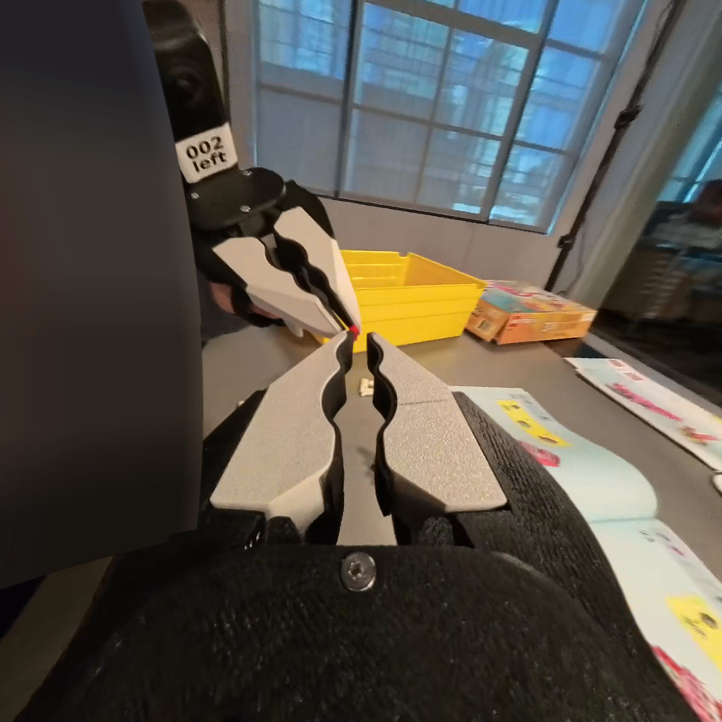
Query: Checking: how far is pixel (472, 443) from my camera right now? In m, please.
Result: 0.08 metres
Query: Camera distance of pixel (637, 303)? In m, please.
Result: 3.11 metres
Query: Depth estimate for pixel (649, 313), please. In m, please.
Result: 3.11 metres
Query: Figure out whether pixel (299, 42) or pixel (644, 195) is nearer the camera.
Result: pixel (299, 42)
